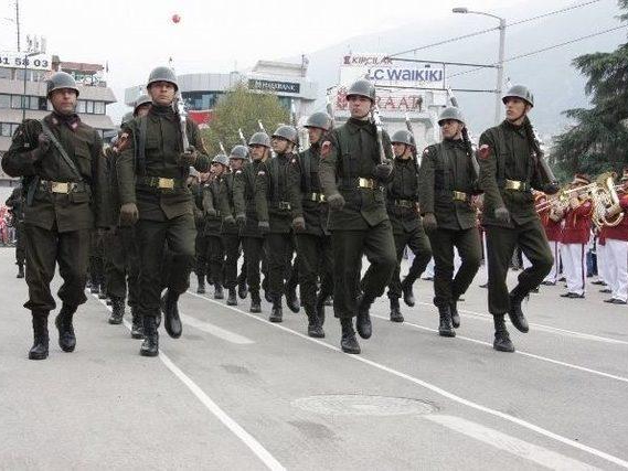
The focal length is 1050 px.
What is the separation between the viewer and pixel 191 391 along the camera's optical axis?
735cm

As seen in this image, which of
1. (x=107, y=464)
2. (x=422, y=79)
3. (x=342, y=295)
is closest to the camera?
(x=107, y=464)

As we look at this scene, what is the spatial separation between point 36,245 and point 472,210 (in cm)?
479

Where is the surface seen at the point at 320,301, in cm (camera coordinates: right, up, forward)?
(7, -72, 1141)

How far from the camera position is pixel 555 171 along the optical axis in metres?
39.2

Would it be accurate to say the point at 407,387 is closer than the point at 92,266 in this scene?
Yes

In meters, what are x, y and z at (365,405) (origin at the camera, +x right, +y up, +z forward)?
(0.35, -1.13, 6.99)

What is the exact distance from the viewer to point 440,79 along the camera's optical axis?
261ft

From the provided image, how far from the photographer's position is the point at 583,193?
64.0ft

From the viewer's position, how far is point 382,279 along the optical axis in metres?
9.88

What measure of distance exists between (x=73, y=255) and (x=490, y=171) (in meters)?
3.87

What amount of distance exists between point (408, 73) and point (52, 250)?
237ft

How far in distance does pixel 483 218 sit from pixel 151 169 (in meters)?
3.21

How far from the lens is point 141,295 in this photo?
9148 millimetres

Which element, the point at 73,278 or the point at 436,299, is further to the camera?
the point at 436,299

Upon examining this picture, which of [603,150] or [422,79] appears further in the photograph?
[422,79]

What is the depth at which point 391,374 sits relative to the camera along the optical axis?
8.36 m

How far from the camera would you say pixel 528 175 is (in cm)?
996

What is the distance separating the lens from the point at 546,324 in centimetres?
1316

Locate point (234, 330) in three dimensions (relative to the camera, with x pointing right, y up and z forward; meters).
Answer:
(-0.86, -1.03, 11.38)

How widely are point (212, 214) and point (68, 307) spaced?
7904mm

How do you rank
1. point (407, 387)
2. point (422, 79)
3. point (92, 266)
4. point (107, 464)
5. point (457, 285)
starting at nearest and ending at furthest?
point (107, 464), point (407, 387), point (457, 285), point (92, 266), point (422, 79)

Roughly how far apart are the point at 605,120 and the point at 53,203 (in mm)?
28702
